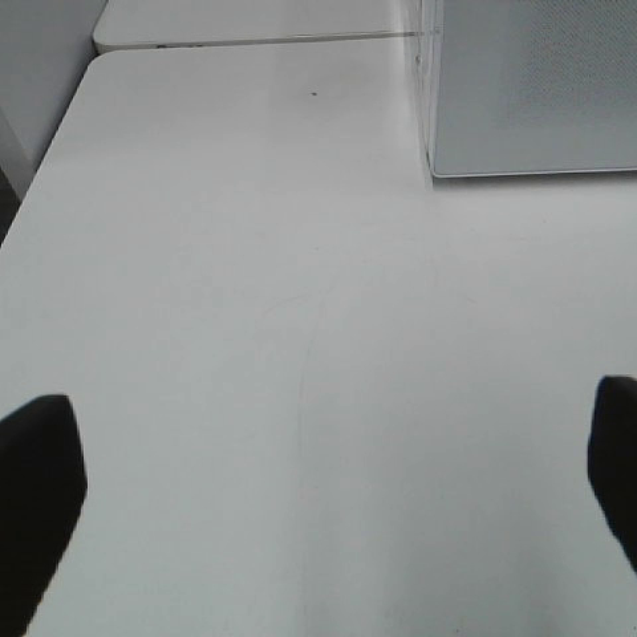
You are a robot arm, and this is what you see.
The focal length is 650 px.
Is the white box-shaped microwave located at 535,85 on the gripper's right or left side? right
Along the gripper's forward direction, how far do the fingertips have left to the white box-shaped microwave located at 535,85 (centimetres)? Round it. 37 cm
